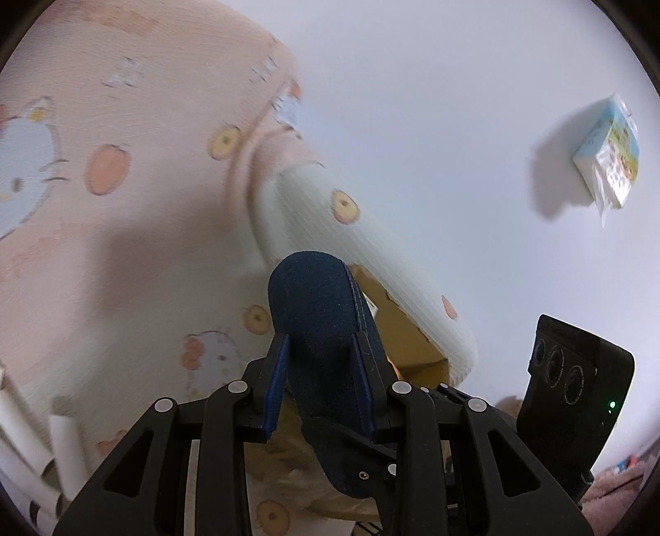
### Is point <450, 340> or is point <143, 243> the farther one from the camera?
Point <450, 340>.

### Is the distance from the camera to point <220, 422> smaller than the distance from the camera to point <295, 353>? (Y/N)
Y.

### Distance, point <295, 353> to point <243, 295>? (in centimetres)
35.3 centimetres.

